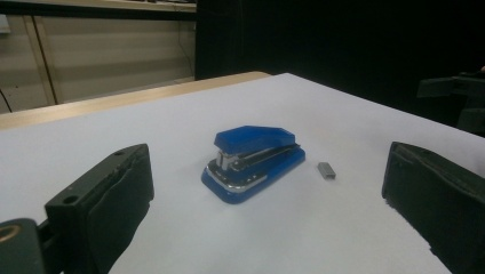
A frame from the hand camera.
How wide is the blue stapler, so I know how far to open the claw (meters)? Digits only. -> 0.070
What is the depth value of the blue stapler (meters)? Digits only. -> 0.272
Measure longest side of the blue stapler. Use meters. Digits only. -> 0.111
